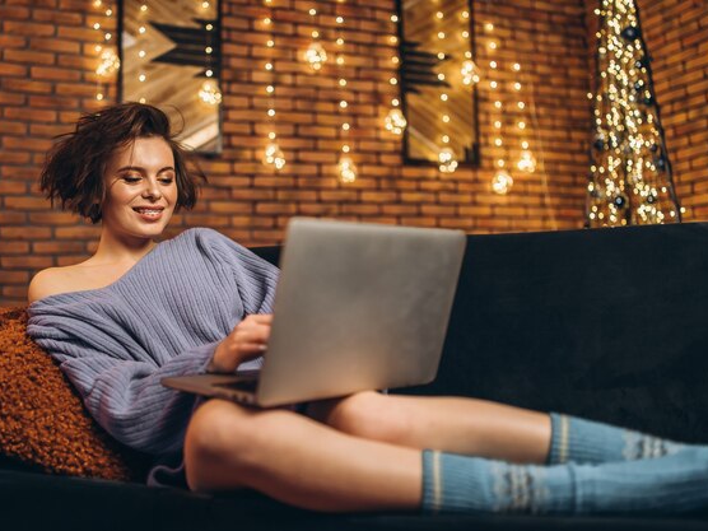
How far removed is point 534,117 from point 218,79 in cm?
208

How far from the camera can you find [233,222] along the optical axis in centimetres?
421

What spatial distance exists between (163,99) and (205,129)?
0.27 meters

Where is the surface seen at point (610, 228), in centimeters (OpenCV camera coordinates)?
(58, -8, 172)

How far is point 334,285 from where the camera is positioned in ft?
3.33

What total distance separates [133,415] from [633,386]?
1018 mm

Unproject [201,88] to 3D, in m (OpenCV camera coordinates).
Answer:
(-0.83, -0.97, 4.17)

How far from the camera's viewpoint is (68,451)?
1.40 meters

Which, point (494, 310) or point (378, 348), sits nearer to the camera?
point (378, 348)

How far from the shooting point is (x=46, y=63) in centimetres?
389

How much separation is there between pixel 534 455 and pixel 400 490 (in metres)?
0.24

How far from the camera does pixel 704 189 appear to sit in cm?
433

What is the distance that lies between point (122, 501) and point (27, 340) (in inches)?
21.4

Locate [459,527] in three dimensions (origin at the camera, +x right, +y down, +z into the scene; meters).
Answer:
(0.13, 0.33, 0.97)

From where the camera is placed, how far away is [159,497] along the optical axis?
1172mm

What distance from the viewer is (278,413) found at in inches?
44.6

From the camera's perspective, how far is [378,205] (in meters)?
4.52

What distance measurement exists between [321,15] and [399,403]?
3648 millimetres

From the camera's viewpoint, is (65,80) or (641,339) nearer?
(641,339)

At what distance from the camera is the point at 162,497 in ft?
3.84

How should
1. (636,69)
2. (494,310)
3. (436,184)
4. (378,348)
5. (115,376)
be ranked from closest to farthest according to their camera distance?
(378,348)
(115,376)
(494,310)
(636,69)
(436,184)

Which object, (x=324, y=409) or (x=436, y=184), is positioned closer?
(x=324, y=409)

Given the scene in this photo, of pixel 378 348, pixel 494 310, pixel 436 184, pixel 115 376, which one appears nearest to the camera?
pixel 378 348
